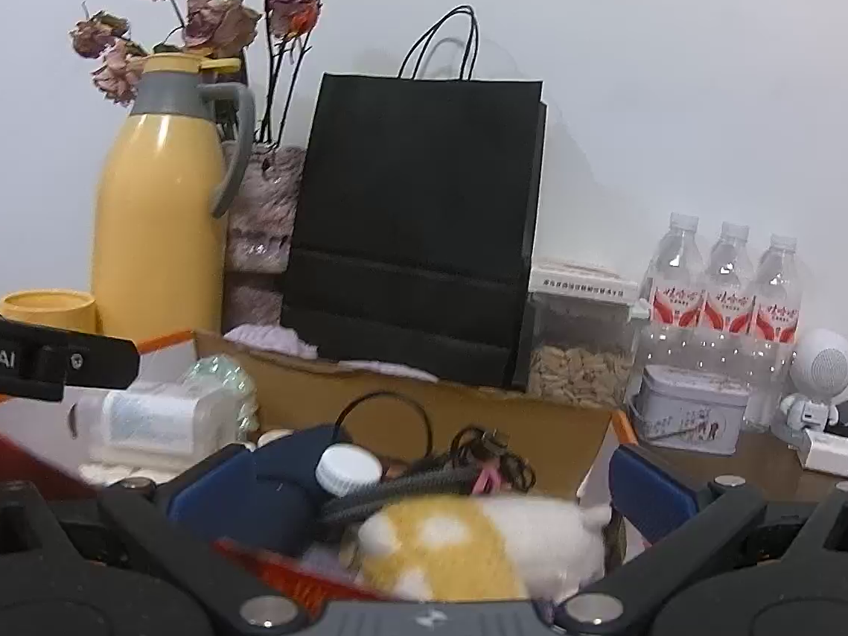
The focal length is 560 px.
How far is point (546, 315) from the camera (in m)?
0.51
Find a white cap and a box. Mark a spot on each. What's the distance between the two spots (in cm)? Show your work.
White cap: at (346, 468), depth ~ 24.2 cm
Box: at (681, 407), depth ~ 47.3 cm
Offset in the image plane ~ 26.9 cm
Depth offset = 47.3 - 24.2 = 23.1 cm
Straight-line distance = sqrt(offset in the image plane**2 + depth offset**2) = sqrt(26.9**2 + 23.1**2) = 35.5 cm
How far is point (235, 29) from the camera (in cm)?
49.0
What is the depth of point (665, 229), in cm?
58.4
